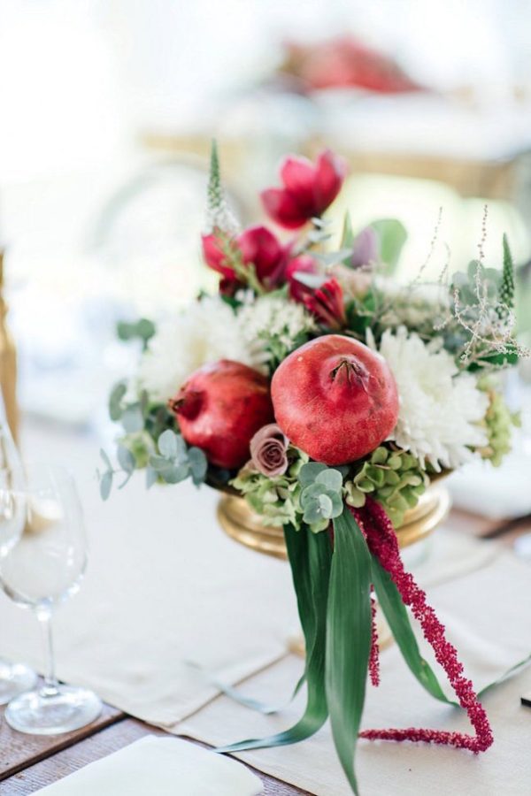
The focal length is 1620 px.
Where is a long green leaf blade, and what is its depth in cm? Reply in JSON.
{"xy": [313, 629], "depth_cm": 114.5}
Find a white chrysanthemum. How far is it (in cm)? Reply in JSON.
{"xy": [434, 402], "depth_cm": 121.3}
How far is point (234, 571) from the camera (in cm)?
147.9
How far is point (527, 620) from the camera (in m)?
1.357
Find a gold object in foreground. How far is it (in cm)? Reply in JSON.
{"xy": [274, 538], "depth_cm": 127.1}
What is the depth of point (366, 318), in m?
1.271
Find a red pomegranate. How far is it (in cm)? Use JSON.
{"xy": [334, 399], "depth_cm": 113.8}
